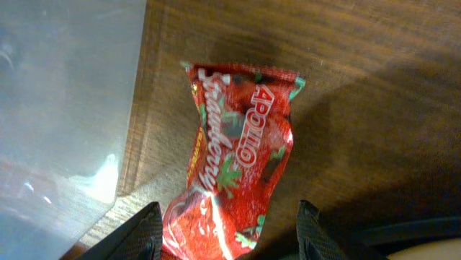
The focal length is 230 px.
Measure the sideways offset of the wrapper @ (238, 159) from the jaws.
0.4 cm to the right

How far does the hand need to go straight ahead to be even with the wrapper @ (238, 159)?
0.6 cm

